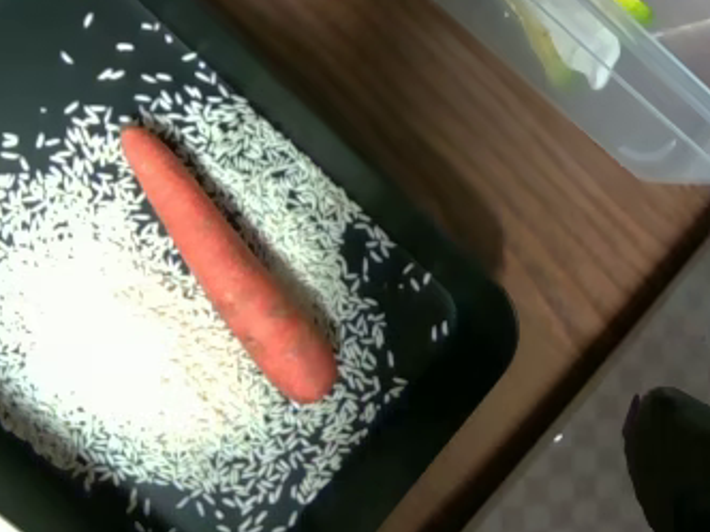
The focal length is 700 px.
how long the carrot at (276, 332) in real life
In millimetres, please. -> close to 135 mm
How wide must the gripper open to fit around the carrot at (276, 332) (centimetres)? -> My estimate is 2.3 cm.
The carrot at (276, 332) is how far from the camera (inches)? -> 10.9 in or so.
